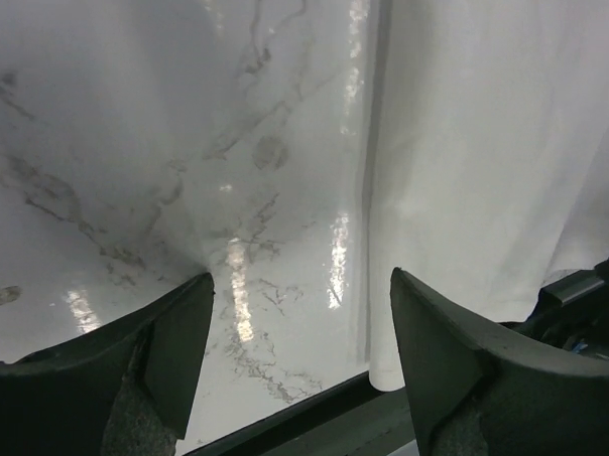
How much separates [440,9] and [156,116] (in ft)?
0.321

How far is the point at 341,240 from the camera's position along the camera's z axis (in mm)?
174

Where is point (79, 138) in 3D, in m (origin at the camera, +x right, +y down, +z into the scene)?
(-0.059, -0.024, 0.103)

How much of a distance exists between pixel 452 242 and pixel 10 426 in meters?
0.192

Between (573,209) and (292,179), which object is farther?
(573,209)

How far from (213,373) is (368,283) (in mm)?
88

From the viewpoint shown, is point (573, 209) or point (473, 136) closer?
point (473, 136)

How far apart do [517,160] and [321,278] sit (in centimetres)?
11.5

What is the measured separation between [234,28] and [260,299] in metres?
0.107

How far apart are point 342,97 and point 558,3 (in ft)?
0.326

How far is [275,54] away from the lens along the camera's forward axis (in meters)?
0.115

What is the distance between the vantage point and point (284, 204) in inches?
5.84

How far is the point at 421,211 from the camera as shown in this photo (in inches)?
7.10

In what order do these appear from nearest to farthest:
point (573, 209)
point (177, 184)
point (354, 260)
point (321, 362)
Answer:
point (177, 184)
point (354, 260)
point (321, 362)
point (573, 209)

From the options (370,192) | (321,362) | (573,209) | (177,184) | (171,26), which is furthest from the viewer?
(573,209)

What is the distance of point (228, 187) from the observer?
0.133 m

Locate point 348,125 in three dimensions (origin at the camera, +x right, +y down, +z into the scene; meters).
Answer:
(0.016, -0.037, 0.141)

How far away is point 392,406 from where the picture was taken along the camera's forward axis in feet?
0.996

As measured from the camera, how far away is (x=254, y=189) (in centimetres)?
13.9

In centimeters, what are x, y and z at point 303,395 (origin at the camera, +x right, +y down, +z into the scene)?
(0.0, 10.1, 23.7)

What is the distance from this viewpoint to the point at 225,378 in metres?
0.192

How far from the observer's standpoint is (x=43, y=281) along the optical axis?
0.120 meters

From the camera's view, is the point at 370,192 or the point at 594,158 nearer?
the point at 370,192
